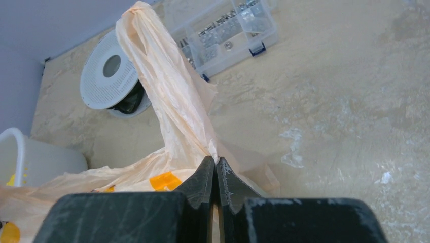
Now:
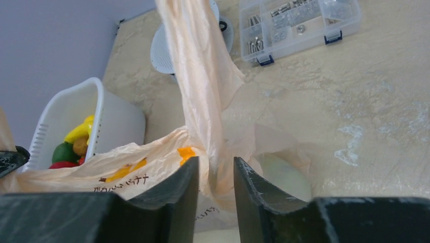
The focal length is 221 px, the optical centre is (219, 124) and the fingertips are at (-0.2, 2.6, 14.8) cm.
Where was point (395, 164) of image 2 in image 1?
[334, 158]
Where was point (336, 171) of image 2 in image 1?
[286, 176]
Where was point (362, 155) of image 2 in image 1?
[306, 155]
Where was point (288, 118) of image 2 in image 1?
[233, 133]
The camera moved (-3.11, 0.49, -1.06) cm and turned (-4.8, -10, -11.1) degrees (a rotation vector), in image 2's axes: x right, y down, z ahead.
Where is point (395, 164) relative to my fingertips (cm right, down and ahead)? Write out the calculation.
Match in image 1: (334, 158)
Lens distortion: small, but the shift is too small to rely on once the turn is undone
Depth by eye ~ 28.1 cm
Right of the camera ~ 22.8 cm
Down from the camera ~ 5.1 cm
From the fingertips = (right, down, depth) - fingertips = (22.8, 5.1, 28.1) - (-0.2, 2.6, 14.8) = (23.0, 2.5, 13.3) cm
Is that point where the fingertips would close? no
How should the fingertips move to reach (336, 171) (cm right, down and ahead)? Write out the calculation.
Match in image 1: (286, 176)
Lens distortion: small, but the shift is too small to rely on once the turn is undone
Depth by eye ~ 31.5 cm
Right of the camera ~ 16.9 cm
Down from the camera ~ 6.7 cm
From the fingertips = (right, down, depth) - fingertips = (16.9, 6.7, 31.5) - (-0.2, 2.6, 14.8) = (17.1, 4.1, 16.7) cm
Is that point where the fingertips would close? no
